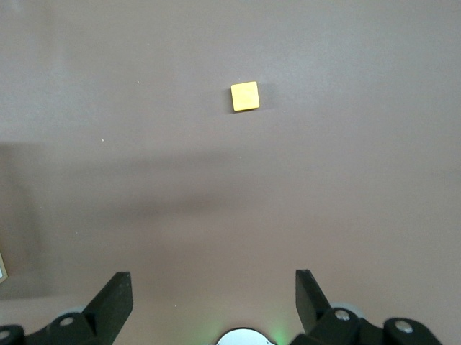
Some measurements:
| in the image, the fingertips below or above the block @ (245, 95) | below |
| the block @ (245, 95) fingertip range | 440 mm |
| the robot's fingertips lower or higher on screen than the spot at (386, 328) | higher |
